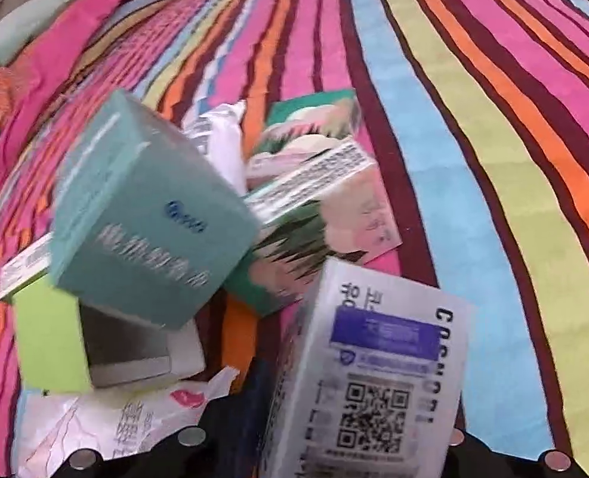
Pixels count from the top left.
How far off is pixel (423,27) from whoever took this picture?
=> About 27.4 centimetres
How far does the camera sit from pixel (45,106)?
=> About 53.4 centimetres
Okay, how far behind pixel (176,261) does pixel (265,21) sit?
=> About 29.9 centimetres
What's the depth of pixel (391,191) in this frame?
=> About 17.4 centimetres
Can you see whether pixel (54,311) or pixel (344,285) is farther from the camera?
=> Pixel (54,311)
Find the distance between pixel (176,261) and pixel (344,285).
=> About 5.0 centimetres
